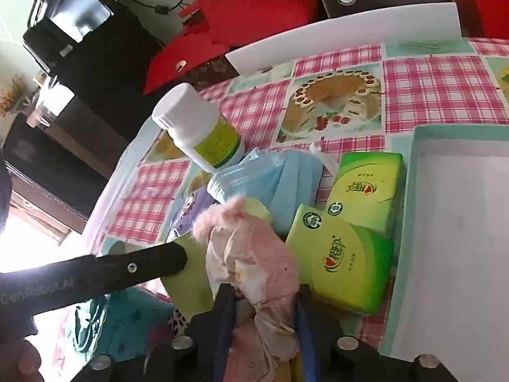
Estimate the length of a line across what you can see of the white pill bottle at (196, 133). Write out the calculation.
Physical size ≈ 5.5 cm
Edge pixels: (179, 148), (220, 112)
Size in pixels = sqrt((220 - 179)^2 + (148 - 112)^2) = 55 px
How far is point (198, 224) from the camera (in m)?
0.148
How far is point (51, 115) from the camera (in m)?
0.695
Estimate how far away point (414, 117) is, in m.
0.202
